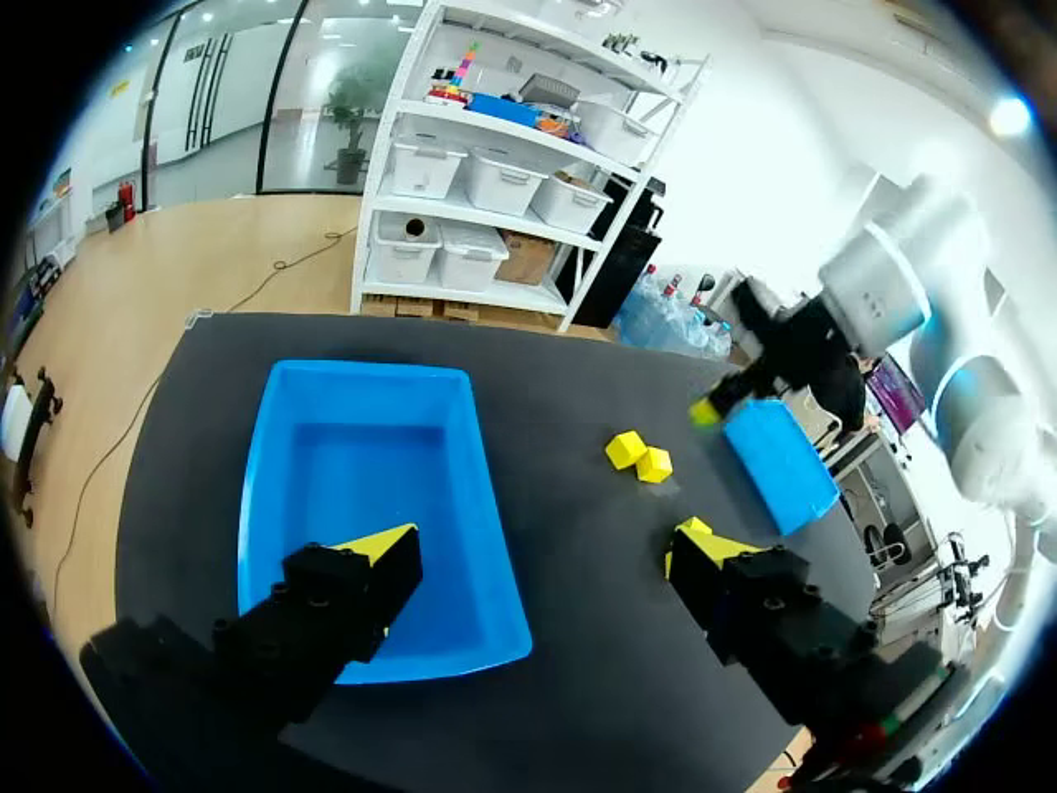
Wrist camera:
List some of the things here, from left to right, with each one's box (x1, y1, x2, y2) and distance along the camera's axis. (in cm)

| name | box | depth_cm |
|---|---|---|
| large blue plastic tray | [238, 360, 532, 684] | 26.5 |
| cardboard box | [360, 294, 396, 317] | 139.4 |
| white plastic storage box | [372, 213, 441, 284] | 126.4 |
| white plastic storage box | [391, 134, 467, 200] | 104.6 |
| cardboard box | [396, 297, 434, 317] | 146.3 |
| white plastic storage box | [438, 221, 509, 292] | 138.7 |
| cardboard box | [443, 301, 479, 322] | 157.1 |
| white plastic storage box | [467, 147, 550, 216] | 117.8 |
| cardboard box | [495, 230, 555, 286] | 164.3 |
| white plastic storage box | [532, 172, 613, 235] | 133.1 |
| white plastic storage box | [573, 101, 657, 165] | 111.8 |
| yellow cube | [604, 431, 647, 471] | 38.0 |
| yellow cube | [636, 446, 672, 484] | 37.5 |
| large blue plastic tray | [723, 400, 839, 535] | 40.7 |

